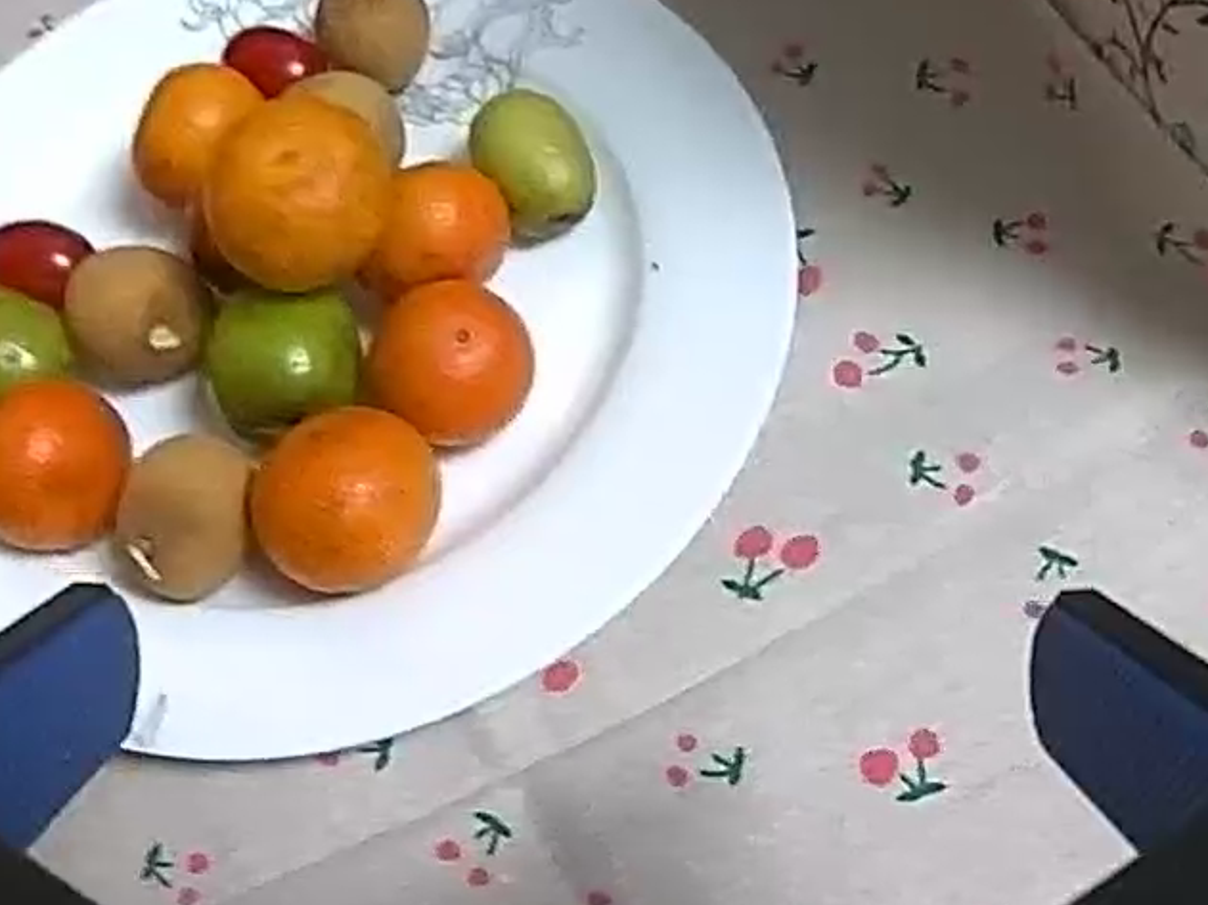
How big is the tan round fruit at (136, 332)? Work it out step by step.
Actual size ≈ 2.7 cm
Edge pixels: (136, 245), (136, 385)
Size in pixels = 385 − 245 = 140 px
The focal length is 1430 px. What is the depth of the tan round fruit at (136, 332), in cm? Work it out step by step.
Depth = focal length × actual size / size in pixels = 1430 × 2.7 / 140 = 27.6 cm
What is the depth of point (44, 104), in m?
0.323
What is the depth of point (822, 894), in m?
0.210
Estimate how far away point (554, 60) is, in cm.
31.5
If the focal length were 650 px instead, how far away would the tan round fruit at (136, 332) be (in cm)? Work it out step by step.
Depth = focal length × actual size / size in pixels = 650 × 2.7 / 140 = 12.5 cm
